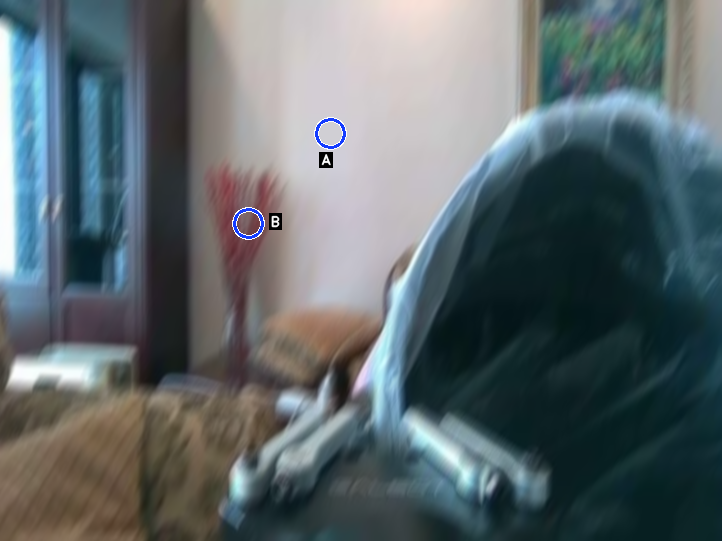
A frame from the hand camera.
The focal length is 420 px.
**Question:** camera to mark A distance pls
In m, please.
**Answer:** 2.23 m

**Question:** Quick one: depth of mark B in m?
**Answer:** 2.17 m

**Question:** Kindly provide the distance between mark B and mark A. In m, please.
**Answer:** 0.56 m

